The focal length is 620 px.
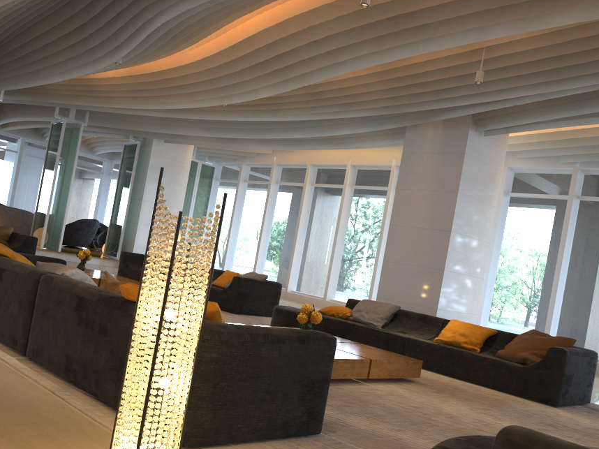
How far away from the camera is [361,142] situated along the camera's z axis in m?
12.5

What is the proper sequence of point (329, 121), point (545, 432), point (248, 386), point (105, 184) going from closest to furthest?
point (248, 386) < point (545, 432) < point (329, 121) < point (105, 184)

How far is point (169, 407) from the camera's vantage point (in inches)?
85.1

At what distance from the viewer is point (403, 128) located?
11353mm

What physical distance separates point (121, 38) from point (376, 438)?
742 centimetres

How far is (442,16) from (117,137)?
42.7ft

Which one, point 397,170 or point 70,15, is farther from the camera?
point 397,170

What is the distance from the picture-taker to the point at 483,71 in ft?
24.7

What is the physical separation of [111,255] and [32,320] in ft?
43.5

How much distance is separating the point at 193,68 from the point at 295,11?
3.60 metres

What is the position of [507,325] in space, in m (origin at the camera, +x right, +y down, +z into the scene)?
(3.95, 1.90, 11.46)

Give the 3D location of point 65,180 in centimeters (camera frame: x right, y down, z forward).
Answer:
(-580, -108, 1584)

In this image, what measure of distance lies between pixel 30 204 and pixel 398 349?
18.5 m

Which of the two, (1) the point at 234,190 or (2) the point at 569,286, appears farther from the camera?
(1) the point at 234,190

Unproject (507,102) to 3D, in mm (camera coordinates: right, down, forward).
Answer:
(2779, -1622, 8263)

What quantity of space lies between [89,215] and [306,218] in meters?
11.2

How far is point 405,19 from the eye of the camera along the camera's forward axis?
6.85m

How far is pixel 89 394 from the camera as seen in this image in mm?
3494

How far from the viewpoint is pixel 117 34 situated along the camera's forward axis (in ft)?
30.7

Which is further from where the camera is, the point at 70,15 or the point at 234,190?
the point at 234,190

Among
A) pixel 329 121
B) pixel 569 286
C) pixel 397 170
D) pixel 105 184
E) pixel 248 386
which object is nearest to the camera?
pixel 248 386

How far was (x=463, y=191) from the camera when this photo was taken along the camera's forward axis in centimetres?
978

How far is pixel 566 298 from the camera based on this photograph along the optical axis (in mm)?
10763
